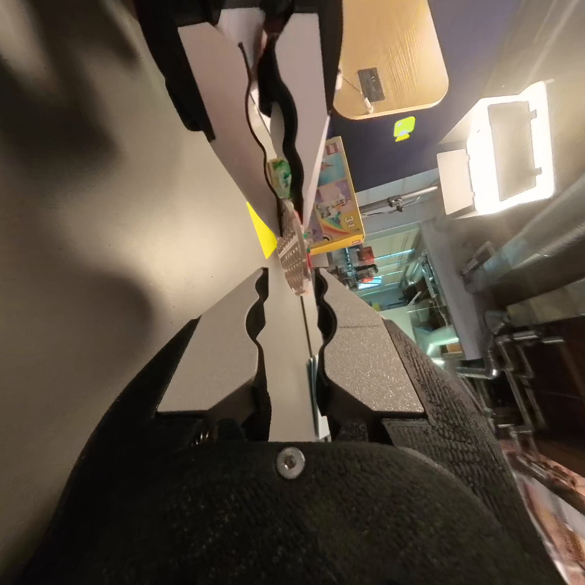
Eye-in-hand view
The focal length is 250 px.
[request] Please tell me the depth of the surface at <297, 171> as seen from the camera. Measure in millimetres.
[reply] 145 millimetres
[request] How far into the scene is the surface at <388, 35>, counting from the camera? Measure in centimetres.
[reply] 49.3 centimetres
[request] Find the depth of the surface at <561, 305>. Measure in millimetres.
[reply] 2612 millimetres
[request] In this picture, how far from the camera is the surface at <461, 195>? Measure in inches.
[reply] 28.5 inches
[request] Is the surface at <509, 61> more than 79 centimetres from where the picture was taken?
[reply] Yes
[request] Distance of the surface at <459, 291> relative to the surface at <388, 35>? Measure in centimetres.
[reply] 513.9 centimetres
